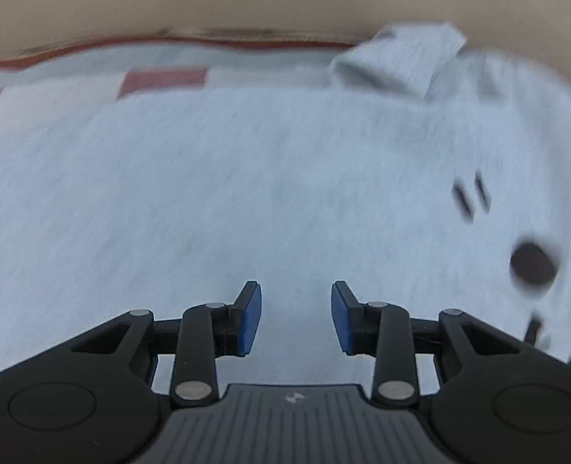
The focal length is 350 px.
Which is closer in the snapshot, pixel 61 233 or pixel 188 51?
pixel 61 233

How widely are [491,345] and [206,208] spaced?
0.555ft

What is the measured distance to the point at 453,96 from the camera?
0.26 m

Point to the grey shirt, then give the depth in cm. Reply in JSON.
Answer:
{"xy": [242, 183], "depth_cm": 21.6}

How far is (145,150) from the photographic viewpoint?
0.22 metres

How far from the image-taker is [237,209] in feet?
0.68

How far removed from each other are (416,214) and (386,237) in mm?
30

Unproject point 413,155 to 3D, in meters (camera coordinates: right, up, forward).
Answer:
(0.094, 0.057, 0.238)

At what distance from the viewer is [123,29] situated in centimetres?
24.6

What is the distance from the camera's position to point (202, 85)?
254mm

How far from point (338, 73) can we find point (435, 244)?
0.530 ft

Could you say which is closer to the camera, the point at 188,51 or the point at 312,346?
the point at 312,346

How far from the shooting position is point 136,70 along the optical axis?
25.2cm

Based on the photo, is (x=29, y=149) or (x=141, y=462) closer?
(x=141, y=462)

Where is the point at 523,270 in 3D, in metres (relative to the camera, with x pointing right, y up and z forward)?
(0.178, -0.029, 0.214)

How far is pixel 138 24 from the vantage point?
0.25 meters

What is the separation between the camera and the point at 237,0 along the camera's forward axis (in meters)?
0.24

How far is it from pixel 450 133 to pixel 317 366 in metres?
0.21
